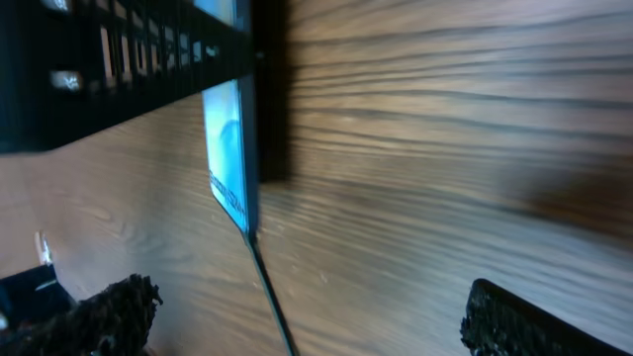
> Give the depth of the spot at pixel 459,95 relative to the camera. Round it.
5 inches
> Of the spot at pixel 186,85 and the spot at pixel 147,248, which lies nearer to the camera?
the spot at pixel 186,85
> Looking at this photo, what's the depth of the spot at pixel 445,257? Round it.
5 inches
> How far is the spot at pixel 196,250 from where the picture was taken? Round it.
11 inches
> Give me the depth of the spot at pixel 505,268. Round it.
5 inches
> camera to the spot at pixel 263,203 distance pls
Round it.
8 inches
